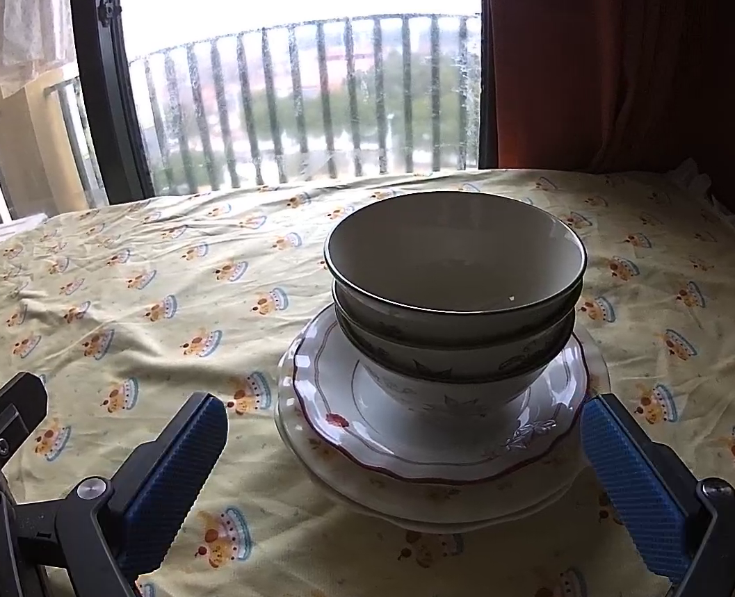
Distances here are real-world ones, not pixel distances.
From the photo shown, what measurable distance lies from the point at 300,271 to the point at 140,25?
685 mm

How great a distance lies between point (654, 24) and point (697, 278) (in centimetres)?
36.1

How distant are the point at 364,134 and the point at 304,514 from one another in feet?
2.34

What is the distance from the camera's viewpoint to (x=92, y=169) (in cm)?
227.8

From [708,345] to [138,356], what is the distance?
50.6cm

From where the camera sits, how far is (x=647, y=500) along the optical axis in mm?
67

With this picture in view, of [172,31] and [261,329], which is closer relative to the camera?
[261,329]

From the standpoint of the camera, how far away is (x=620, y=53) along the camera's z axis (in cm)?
44.0

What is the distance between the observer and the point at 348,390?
10.45 inches

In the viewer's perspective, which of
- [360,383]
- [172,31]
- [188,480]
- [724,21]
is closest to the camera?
[188,480]

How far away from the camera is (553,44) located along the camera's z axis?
1.632 ft

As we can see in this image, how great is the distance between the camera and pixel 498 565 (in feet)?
0.62

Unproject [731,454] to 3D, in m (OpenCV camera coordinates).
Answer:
(0.250, 0.116, 0.204)

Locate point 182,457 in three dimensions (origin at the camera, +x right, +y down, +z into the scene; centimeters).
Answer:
(-4.3, 3.7, 8.8)

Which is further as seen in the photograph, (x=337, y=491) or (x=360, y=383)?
(x=360, y=383)

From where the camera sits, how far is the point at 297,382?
243 mm

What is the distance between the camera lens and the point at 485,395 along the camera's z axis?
18.3 centimetres
